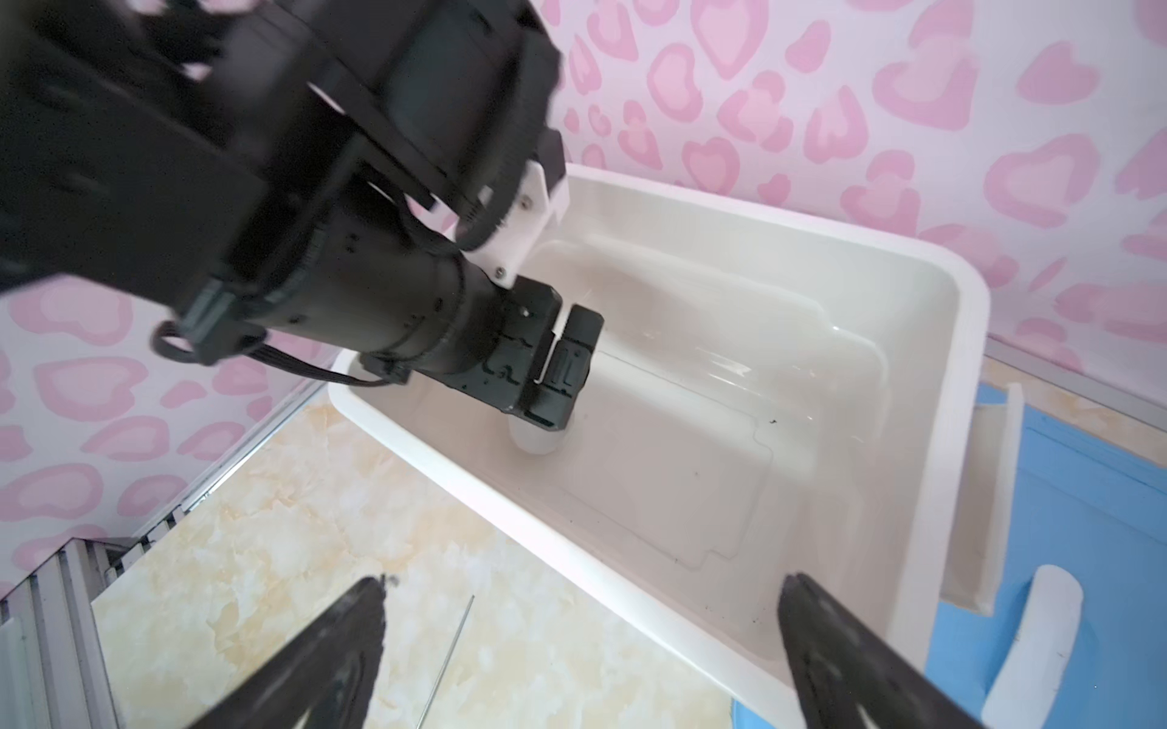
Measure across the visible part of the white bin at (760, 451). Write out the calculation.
Physical span ~ 23.7 cm
Edges: (582, 587), (842, 223)
Apparent span = sqrt((842 - 582)**2 + (587 - 223)**2) = 447 px
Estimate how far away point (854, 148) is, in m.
0.361
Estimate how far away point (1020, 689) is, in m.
0.246
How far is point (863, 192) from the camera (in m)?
0.380
